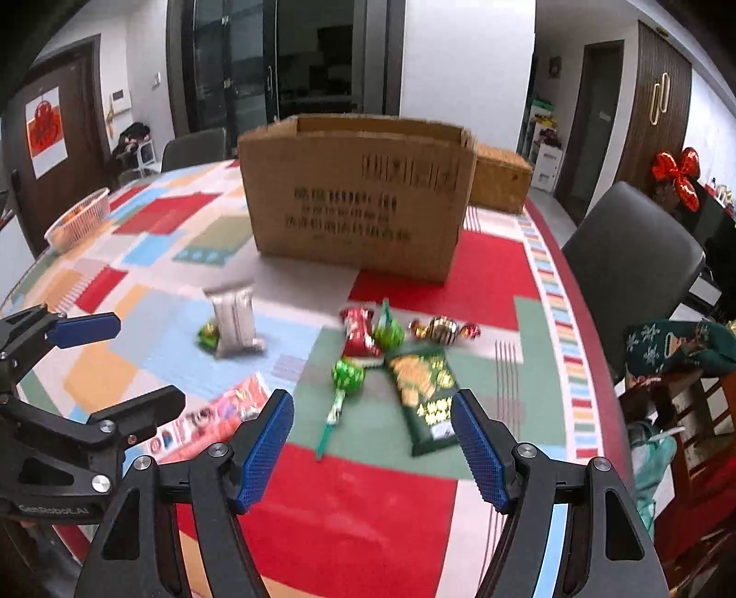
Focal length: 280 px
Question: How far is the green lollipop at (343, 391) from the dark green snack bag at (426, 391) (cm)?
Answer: 6.1 cm

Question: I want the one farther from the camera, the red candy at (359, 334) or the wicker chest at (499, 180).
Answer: the wicker chest

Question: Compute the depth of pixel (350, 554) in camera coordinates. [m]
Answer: 0.129 m

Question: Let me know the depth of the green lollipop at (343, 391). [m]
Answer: 0.201 m

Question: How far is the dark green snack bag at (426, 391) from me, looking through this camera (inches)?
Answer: 7.9 in

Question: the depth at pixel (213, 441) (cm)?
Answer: 16.6 cm

